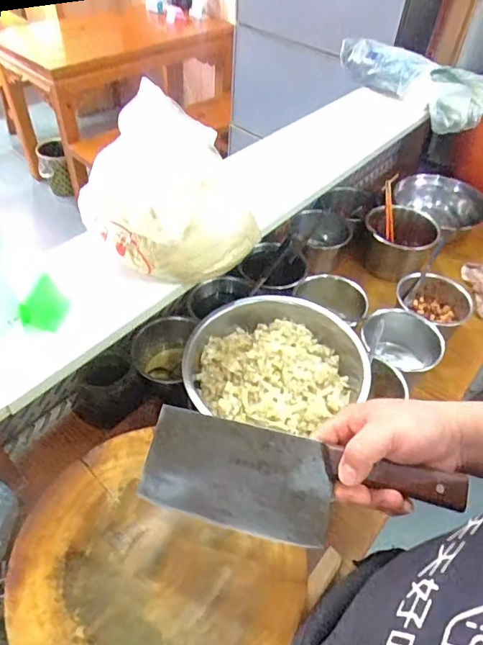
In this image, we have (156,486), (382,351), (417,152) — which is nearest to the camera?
(156,486)

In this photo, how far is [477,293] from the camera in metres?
0.95

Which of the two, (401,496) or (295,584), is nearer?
(401,496)

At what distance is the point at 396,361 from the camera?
83.9 cm

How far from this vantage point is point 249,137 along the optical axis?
5.535 ft

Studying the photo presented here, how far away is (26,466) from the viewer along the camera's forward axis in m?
0.67

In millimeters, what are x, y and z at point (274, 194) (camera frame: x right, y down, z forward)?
(101, -384, 1401)

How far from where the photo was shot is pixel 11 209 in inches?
79.59

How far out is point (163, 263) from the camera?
0.56m

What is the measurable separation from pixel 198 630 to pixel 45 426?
38.4 cm

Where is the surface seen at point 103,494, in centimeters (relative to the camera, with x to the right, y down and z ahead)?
(-15.6, 19.4, 52.8)

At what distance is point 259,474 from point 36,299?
0.32 meters

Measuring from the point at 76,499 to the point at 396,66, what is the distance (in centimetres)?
100.3

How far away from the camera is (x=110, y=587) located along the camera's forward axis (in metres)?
0.46

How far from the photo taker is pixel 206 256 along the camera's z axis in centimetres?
57.2

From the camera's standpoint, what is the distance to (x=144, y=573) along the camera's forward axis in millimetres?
473

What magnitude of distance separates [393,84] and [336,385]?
700 mm

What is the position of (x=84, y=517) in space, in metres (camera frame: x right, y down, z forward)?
(-0.171, 0.212, 0.508)

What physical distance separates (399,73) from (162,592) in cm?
103.2

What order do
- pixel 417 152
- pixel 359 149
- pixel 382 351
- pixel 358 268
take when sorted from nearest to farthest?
pixel 382 351, pixel 358 268, pixel 417 152, pixel 359 149

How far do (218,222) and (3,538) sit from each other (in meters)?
0.45

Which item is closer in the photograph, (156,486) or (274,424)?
(156,486)

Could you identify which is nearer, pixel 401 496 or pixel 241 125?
pixel 401 496
